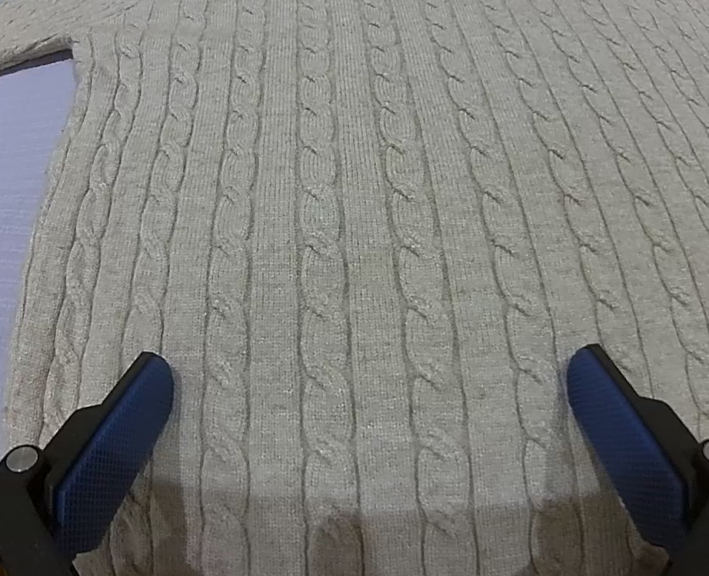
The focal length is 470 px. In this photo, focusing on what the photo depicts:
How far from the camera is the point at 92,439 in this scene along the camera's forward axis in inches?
3.21

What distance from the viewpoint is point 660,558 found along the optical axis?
0.09m

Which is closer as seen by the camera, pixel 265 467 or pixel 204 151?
pixel 265 467

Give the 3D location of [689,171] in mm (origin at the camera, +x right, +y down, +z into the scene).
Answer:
(124, -39, 141)

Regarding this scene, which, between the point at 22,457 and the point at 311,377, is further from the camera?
the point at 311,377

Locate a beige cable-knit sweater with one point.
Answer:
(373,183)

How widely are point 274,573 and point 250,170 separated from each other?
4.62 inches

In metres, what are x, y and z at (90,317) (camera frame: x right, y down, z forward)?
(-0.078, 0.011, 0.126)

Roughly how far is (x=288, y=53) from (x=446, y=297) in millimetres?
117

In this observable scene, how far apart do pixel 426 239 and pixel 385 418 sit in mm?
52

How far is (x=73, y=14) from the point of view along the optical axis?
197mm

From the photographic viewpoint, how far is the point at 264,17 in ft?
0.60

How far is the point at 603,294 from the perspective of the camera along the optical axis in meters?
0.12

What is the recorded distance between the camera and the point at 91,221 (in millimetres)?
138

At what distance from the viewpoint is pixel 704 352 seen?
0.11 meters

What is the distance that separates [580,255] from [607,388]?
48 mm

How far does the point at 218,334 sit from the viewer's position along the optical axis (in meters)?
0.12

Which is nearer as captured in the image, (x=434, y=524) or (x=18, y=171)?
(x=434, y=524)
